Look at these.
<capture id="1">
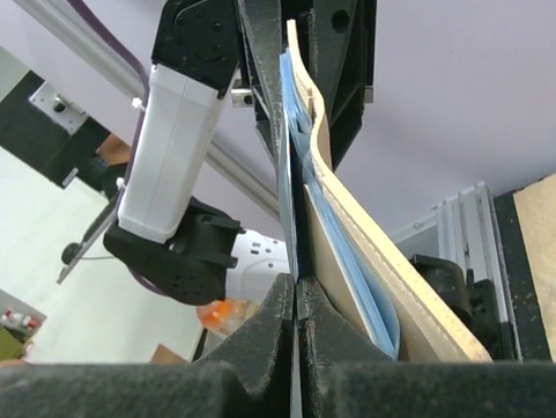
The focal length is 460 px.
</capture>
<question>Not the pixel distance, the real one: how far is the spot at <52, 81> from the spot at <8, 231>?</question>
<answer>about 191.5 cm</answer>
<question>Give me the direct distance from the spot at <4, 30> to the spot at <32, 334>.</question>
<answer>about 198.5 cm</answer>
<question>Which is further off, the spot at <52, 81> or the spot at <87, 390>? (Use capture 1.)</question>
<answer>the spot at <52, 81></answer>
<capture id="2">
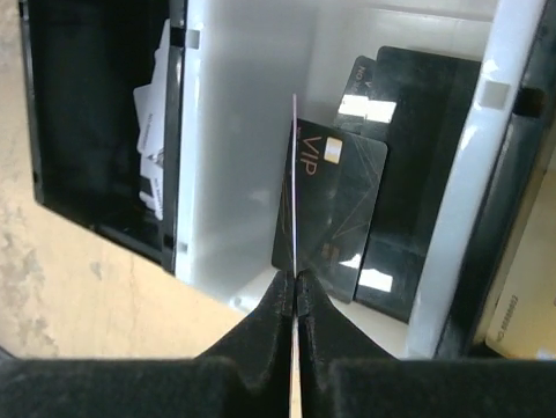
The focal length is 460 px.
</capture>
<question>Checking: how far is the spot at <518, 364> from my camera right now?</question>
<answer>about 3.3 cm</answer>
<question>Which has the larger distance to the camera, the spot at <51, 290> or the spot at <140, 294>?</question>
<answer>the spot at <51, 290></answer>
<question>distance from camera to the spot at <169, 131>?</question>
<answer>about 19.6 cm</answer>
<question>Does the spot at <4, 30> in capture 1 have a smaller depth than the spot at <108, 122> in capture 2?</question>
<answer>nope</answer>
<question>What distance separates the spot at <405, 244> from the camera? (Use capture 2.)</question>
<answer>about 21.0 cm</answer>
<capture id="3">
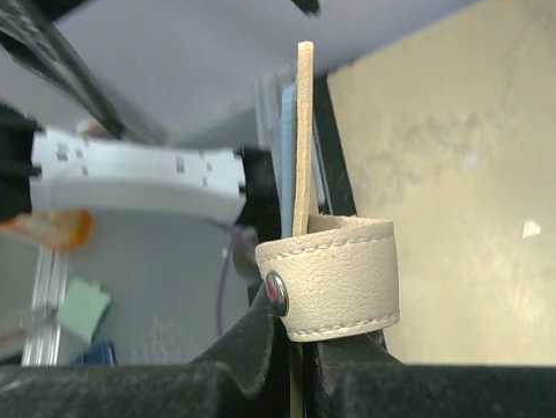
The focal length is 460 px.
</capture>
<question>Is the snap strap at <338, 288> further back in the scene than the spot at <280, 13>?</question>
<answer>nope</answer>
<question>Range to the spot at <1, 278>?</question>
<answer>about 249.3 cm</answer>
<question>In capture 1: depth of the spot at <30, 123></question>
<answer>about 110.3 cm</answer>
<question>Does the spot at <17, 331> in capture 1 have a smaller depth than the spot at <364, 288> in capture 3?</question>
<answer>nope</answer>
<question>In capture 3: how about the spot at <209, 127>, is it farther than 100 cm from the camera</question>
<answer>nope</answer>
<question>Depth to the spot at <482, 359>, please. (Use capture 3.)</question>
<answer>about 43.0 cm</answer>
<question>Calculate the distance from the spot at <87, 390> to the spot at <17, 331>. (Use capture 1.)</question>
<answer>about 283.0 cm</answer>
